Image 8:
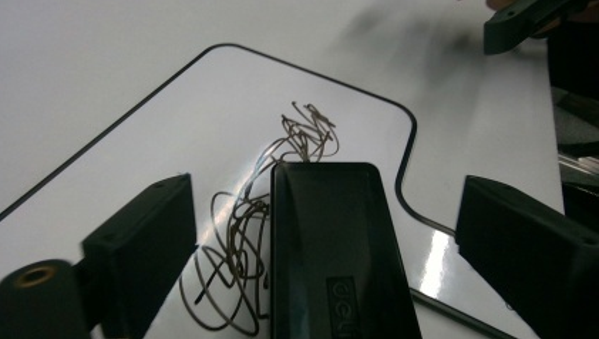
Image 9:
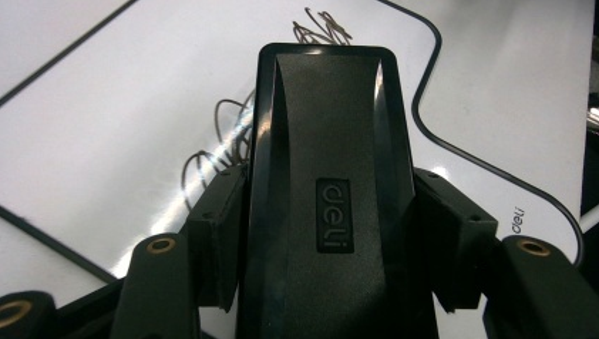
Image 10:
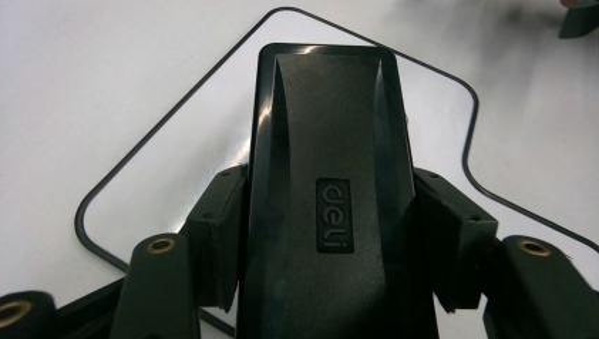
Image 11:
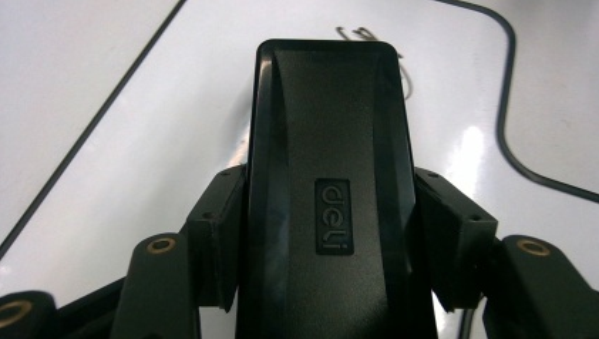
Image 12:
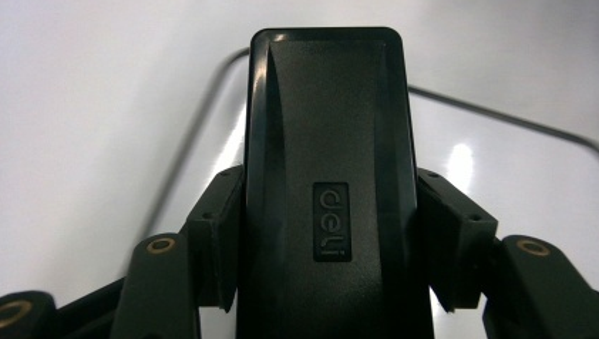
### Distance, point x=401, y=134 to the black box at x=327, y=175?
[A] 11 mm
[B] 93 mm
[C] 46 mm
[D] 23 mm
[D]

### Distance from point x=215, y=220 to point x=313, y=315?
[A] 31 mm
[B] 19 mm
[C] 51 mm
[A]

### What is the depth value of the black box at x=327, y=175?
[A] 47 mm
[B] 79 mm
[B]

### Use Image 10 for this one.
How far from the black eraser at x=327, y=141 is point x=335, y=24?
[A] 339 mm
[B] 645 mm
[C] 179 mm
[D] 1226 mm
[C]

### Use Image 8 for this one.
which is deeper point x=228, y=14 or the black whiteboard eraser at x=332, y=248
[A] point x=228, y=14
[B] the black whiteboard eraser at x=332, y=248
[A]

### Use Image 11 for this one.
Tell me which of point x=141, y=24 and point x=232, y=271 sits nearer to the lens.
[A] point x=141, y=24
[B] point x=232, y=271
[B]

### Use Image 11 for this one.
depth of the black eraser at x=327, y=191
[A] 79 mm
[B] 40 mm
[A]

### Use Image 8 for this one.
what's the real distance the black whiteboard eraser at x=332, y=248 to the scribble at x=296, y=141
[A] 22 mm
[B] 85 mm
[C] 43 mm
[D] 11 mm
[B]

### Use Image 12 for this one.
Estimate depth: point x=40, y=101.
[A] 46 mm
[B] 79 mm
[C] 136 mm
[C]

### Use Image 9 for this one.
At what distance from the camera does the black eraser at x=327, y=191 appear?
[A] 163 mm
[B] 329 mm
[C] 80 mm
[C]

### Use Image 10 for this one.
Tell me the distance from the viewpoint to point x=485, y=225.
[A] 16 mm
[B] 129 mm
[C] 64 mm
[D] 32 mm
[C]

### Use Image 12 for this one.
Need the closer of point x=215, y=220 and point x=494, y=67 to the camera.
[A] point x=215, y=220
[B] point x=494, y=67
[A]

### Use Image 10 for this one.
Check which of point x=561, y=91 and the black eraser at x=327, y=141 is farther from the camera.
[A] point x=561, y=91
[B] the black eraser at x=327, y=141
[A]

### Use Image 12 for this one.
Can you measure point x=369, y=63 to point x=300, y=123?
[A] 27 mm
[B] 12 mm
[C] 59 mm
[A]

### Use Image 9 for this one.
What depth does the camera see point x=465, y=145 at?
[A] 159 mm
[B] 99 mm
[A]

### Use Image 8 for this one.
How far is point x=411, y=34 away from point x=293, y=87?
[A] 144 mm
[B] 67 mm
[A]

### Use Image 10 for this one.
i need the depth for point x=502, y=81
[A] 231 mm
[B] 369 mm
[A]

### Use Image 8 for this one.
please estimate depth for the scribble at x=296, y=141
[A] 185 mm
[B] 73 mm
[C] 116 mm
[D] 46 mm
[A]

